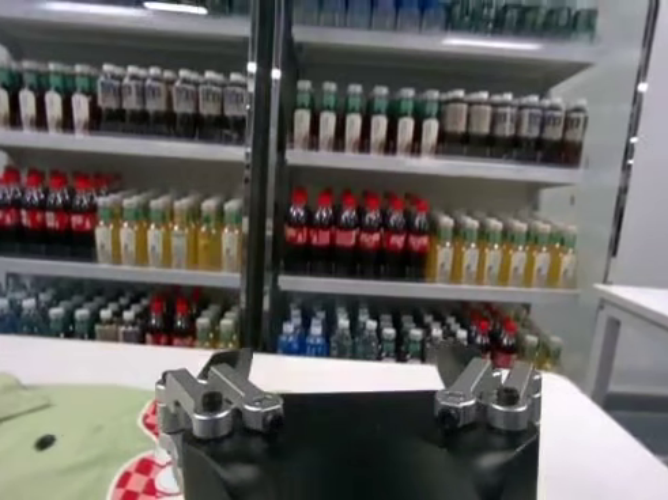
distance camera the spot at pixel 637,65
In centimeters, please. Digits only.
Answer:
116.8
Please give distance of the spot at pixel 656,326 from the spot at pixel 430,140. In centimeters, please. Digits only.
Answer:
72.2
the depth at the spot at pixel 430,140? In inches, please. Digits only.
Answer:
51.3
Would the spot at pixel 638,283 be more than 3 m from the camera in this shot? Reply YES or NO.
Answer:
NO
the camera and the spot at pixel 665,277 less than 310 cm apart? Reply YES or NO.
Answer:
YES
